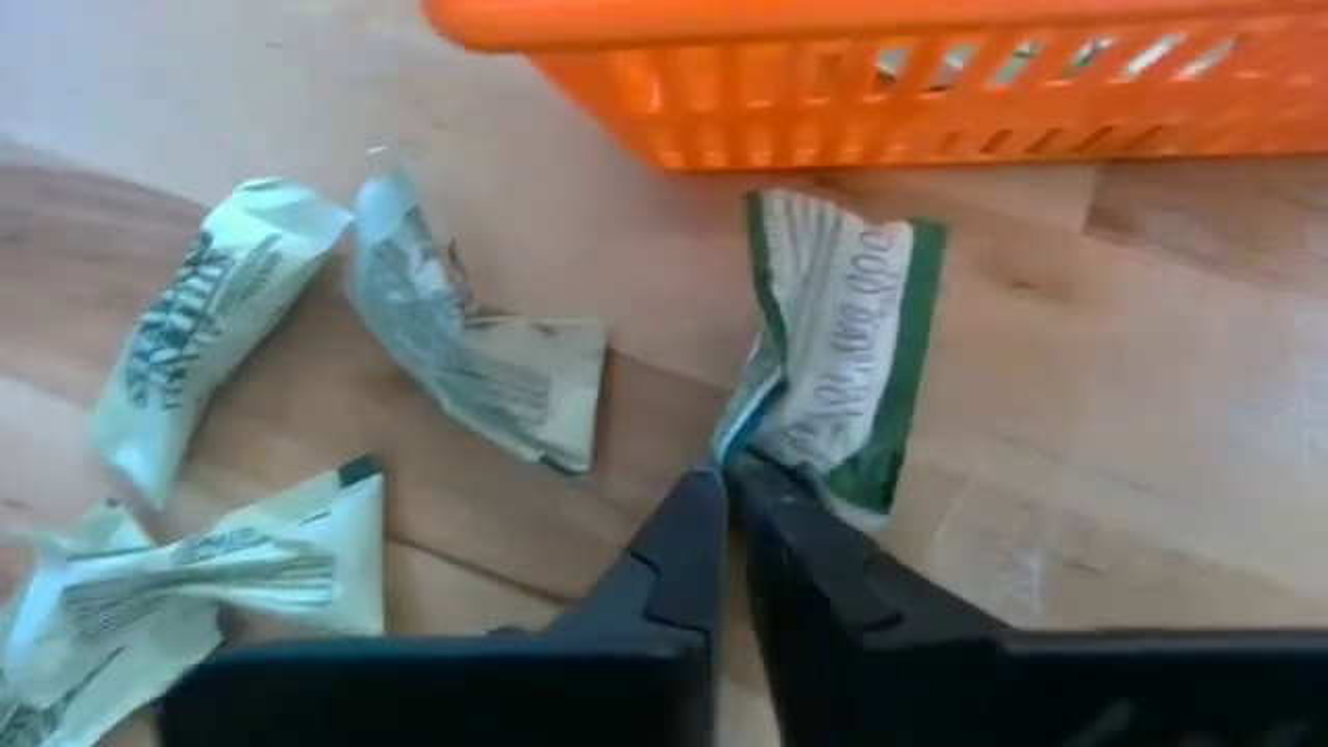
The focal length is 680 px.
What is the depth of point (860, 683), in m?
0.058
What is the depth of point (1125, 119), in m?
0.089
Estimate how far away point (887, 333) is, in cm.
10.2
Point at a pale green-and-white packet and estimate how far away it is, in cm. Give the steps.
Position in the image: (845, 270)
Endpoints: (801, 471), (848, 212)
Apparent size = √((848 - 801)² + (471 - 212)²) = 263 px
True size ≈ 4.0 cm
Depth = focal length × true size / apparent size = 680 × 4.0 / 263 = 10.3 cm
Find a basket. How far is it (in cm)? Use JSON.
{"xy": [735, 84], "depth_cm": 7.7}
